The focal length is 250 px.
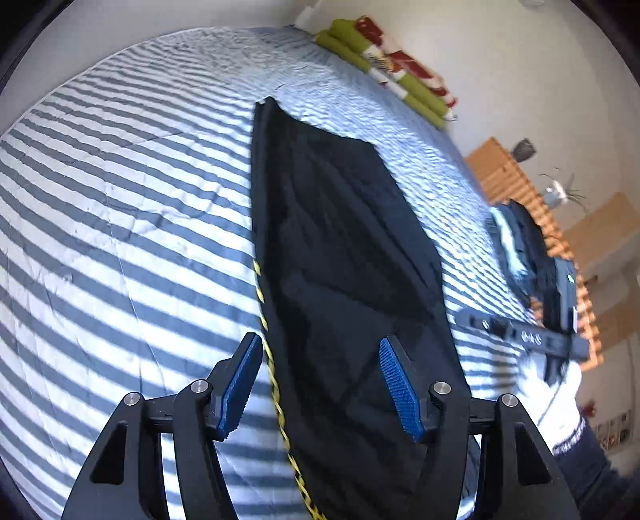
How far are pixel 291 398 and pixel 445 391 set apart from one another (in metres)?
0.11

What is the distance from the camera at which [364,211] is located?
0.28 metres

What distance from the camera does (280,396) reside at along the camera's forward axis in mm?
145

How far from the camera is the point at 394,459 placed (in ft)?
0.53

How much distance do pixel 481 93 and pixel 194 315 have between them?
2161 mm

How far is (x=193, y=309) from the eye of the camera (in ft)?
0.46

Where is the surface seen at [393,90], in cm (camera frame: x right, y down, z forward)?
(37.6, -98.3, 101.9)

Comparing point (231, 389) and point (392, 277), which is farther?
point (392, 277)

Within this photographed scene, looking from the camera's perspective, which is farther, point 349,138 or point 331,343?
point 349,138

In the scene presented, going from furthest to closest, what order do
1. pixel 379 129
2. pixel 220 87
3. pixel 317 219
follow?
pixel 379 129 → pixel 220 87 → pixel 317 219

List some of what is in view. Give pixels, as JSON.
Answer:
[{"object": "yellow twisted cord", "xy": [276, 384]}]

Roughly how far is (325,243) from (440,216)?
34.7 centimetres

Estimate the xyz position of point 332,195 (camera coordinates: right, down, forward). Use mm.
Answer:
(10, -85, 261)

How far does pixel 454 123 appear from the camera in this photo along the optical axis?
1.47m

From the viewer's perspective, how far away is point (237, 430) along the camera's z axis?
0.399 ft

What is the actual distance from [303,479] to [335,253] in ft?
0.63

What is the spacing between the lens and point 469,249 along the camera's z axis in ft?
1.57

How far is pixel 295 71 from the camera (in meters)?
0.45
